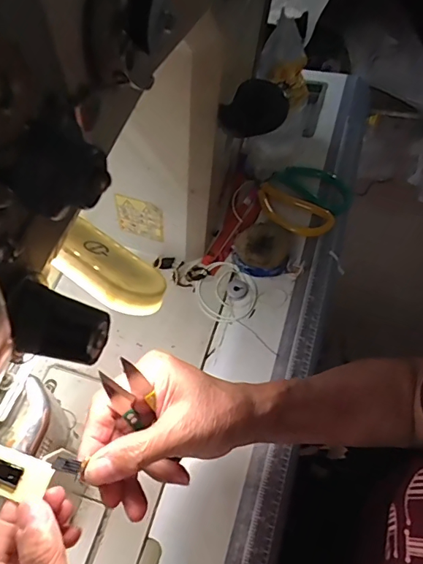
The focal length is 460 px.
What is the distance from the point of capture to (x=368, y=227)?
5.051 feet

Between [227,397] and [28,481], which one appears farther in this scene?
[227,397]

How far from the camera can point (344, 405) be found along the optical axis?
33.2 cm

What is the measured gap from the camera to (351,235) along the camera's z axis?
156.7 cm

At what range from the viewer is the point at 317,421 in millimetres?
321

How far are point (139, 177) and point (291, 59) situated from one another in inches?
8.81

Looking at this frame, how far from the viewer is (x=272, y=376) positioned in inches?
17.57

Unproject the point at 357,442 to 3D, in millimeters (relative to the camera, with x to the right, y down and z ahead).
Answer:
(116, 128, 360)

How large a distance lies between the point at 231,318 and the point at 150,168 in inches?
6.98

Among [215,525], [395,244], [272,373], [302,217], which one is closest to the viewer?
[215,525]

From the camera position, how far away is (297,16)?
4.584ft

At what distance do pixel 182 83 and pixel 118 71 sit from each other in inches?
7.09

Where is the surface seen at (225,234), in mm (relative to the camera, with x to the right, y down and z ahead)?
(16, -54, 535)

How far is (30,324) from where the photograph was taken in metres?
0.138

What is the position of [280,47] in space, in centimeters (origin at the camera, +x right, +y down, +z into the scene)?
(7.2, -24.6, 49.3)

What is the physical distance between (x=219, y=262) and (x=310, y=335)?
0.417 ft

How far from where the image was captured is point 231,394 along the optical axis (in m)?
0.273

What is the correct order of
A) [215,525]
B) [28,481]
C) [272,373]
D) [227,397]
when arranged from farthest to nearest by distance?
1. [272,373]
2. [215,525]
3. [227,397]
4. [28,481]

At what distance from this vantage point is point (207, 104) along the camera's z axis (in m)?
0.336

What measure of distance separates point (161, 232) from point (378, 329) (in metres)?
1.144

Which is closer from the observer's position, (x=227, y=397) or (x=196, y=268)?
(x=227, y=397)

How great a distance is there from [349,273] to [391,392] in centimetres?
131.5

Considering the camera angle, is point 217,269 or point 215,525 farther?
point 217,269
